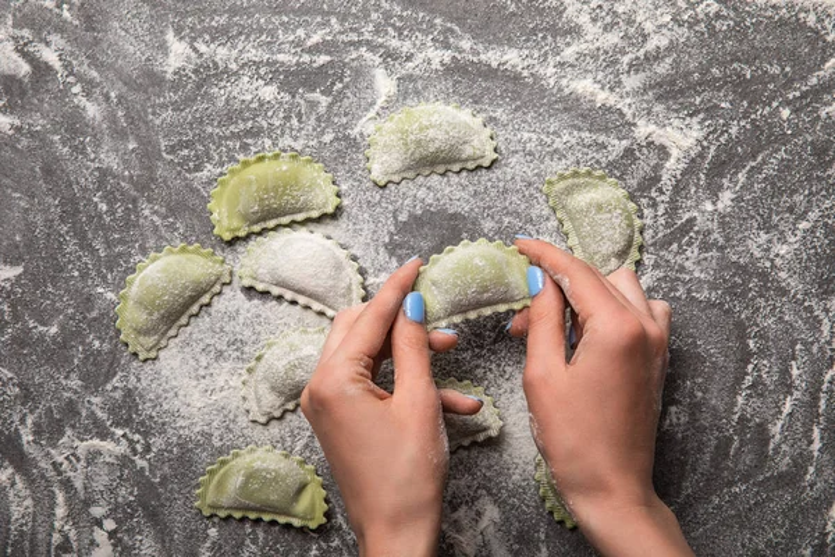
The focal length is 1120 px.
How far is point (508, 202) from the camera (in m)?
0.632
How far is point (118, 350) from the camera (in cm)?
63.4
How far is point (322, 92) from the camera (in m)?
0.641
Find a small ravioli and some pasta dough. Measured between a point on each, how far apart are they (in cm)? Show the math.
Small ravioli: at (270, 194), depth ≈ 63.4 cm
Pasta dough: at (263, 488), depth ≈ 61.6 cm
Offset across the image ≈ 16.3 cm
Depth offset = 63.4 - 61.6 = 1.8 cm
Total distance = √(offset across the image² + depth offset²) = √(16.3² + 1.8²) = 16.4 cm
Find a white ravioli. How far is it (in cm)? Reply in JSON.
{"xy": [304, 270], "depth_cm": 62.3}
